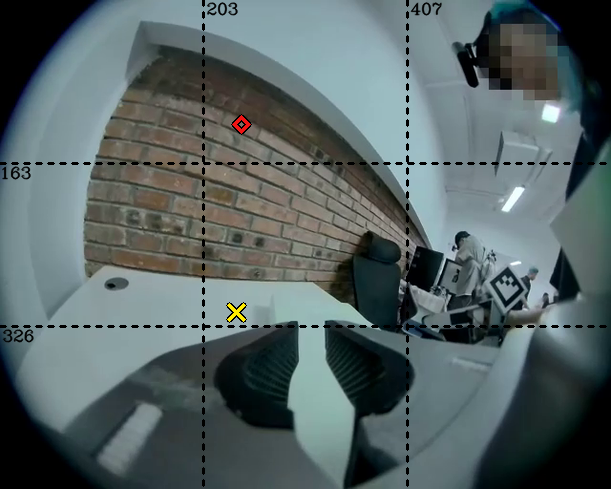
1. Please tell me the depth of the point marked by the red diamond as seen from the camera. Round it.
About 34cm
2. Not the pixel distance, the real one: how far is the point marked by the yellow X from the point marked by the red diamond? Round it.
About 54cm
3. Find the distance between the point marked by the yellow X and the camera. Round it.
About 31cm
